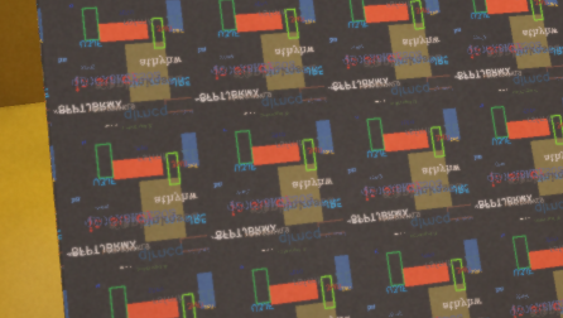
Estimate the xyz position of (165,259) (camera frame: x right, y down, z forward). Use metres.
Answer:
(-0.045, 0.039, 0.432)

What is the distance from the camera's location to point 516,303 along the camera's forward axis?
18.01 inches

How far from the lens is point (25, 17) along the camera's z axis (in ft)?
2.45

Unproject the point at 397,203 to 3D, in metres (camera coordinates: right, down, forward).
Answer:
(0.048, 0.019, 0.454)

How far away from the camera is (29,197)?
69.4cm

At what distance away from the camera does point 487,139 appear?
0.47 metres

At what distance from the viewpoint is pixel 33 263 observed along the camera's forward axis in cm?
64.2

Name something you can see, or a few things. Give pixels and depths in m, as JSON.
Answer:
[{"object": "box", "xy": [369, 123], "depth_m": 0.457}]

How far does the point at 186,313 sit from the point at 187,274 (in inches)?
0.60

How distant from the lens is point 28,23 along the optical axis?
749 millimetres

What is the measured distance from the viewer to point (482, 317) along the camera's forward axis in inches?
17.85

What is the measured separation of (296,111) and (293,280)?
2.73 inches

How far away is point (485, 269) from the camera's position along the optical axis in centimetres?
45.7
